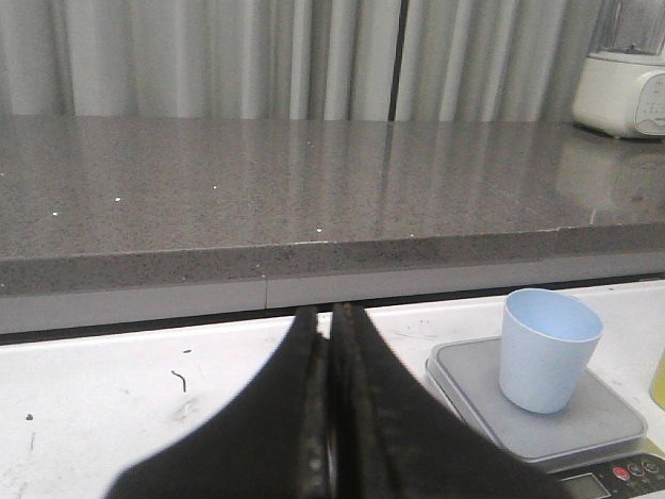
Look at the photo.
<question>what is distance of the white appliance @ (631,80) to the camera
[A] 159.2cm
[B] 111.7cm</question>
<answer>B</answer>
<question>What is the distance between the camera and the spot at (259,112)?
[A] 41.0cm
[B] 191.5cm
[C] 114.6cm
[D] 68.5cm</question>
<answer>C</answer>
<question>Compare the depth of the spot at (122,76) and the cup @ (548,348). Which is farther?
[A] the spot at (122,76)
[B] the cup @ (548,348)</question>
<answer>A</answer>
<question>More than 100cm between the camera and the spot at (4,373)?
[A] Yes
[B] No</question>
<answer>B</answer>
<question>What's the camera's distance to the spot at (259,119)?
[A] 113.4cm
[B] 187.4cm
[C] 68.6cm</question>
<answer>A</answer>
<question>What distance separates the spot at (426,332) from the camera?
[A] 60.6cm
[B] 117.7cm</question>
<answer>A</answer>
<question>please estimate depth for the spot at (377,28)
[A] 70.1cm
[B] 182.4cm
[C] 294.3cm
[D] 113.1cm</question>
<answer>D</answer>
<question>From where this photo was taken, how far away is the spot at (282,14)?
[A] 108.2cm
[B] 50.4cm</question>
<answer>A</answer>
